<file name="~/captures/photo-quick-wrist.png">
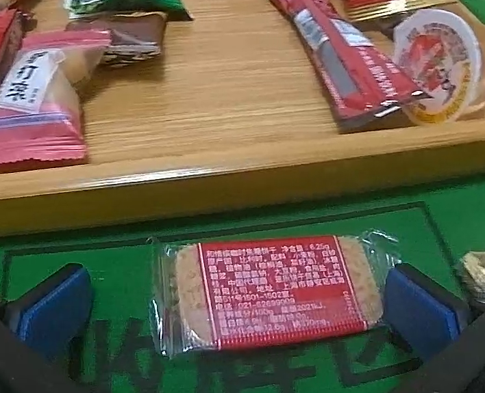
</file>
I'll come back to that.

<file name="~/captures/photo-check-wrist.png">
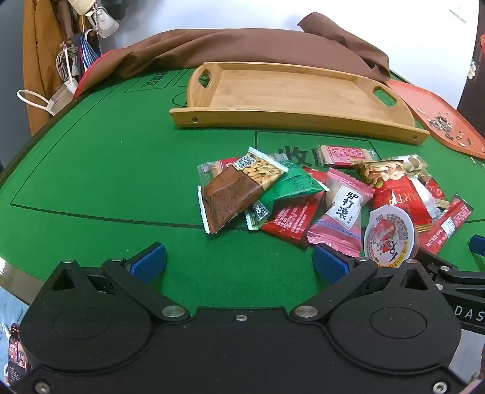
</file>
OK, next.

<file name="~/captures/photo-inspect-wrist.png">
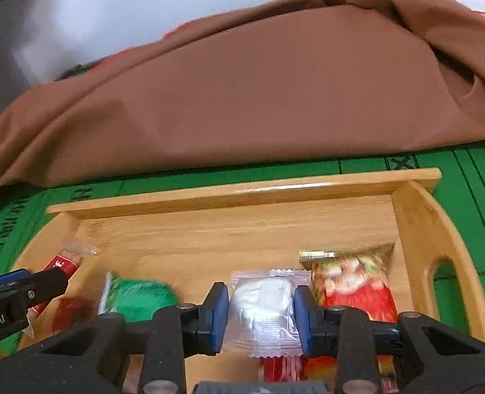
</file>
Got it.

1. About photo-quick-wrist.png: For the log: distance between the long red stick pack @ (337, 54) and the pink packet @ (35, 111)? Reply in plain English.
12.8 centimetres or so.
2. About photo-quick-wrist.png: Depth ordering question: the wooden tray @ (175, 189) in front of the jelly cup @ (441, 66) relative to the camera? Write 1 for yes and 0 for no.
1
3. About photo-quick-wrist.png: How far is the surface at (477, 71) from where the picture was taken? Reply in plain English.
Roughly 17.4 centimetres from the viewpoint.
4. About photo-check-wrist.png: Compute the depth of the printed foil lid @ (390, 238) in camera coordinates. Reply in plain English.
Maybe 13.0 centimetres.
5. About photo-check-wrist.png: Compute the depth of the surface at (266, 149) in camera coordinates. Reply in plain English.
Close to 24.8 centimetres.
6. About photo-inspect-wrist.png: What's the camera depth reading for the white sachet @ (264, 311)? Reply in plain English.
The white sachet @ (264, 311) sits about 13.3 centimetres away.
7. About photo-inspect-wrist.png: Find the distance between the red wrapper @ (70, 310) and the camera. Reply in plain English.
I'd estimate 23.5 centimetres.
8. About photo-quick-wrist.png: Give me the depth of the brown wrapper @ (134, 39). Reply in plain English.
About 21.5 centimetres from the camera.
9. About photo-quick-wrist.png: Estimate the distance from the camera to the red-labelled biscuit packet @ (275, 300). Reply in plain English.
I'd say 15.5 centimetres.
